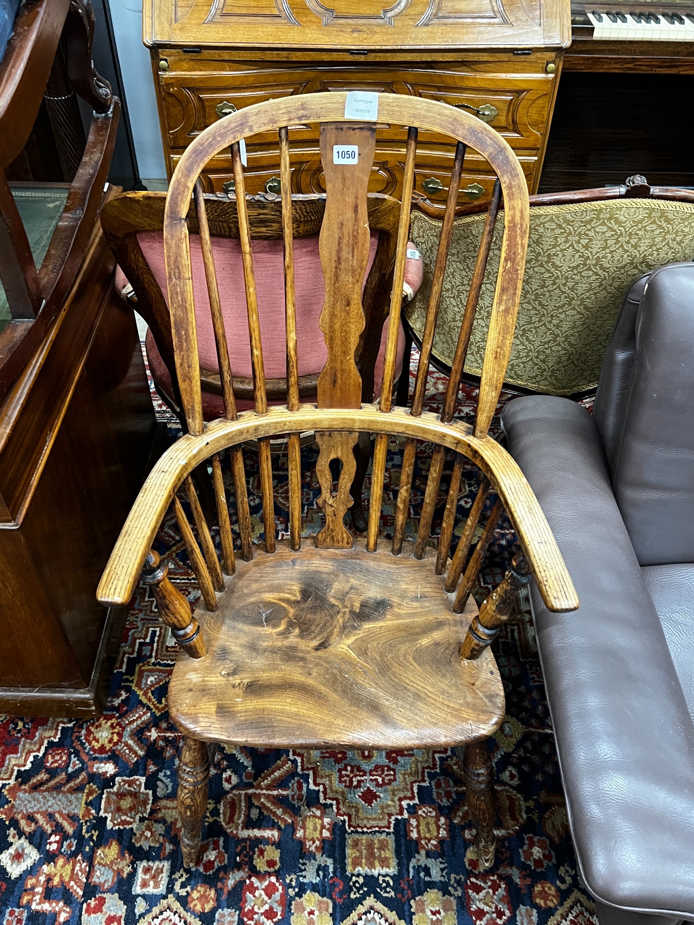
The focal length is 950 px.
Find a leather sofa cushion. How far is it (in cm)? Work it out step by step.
Position in the image: (617, 374)
Edges: (610, 470), (643, 274)
Size in pixels = √((643 - 610)² + (470 - 274)²) = 199 px
Real size ≈ 31.2 cm
Depth = focal length × real size / size in pixels = 950 × 31.2 / 199 = 148.9 cm
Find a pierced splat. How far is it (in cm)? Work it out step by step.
Position in the image: (341, 311)
Edges: (334, 547), (349, 126)
Size in pixels = √((349 - 334)² + (547 - 126)²) = 421 px
Real size ≈ 56.8 cm
Depth = focal length × real size / size in pixels = 950 × 56.8 / 421 = 128.2 cm
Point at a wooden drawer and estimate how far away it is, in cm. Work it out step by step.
Position in the image: (410, 80)
Edges: (163, 113), (549, 116)
Size in pixels = √((549 - 163)² + (116 - 113)²) = 386 px
Real size ≈ 95.6 cm
Depth = focal length × real size / size in pixels = 950 × 95.6 / 386 = 235.3 cm
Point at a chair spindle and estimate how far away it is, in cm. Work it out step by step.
Position in the image: (392, 346)
Edges: (370, 549), (411, 128)
Size in pixels = √((411 - 370)² + (549 - 128)²) = 423 px
Real size ≈ 58.2 cm
Depth = focal length × real size / size in pixels = 950 × 58.2 / 423 = 130.7 cm
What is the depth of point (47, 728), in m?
1.680
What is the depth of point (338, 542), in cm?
148.7
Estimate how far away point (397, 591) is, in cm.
142.9
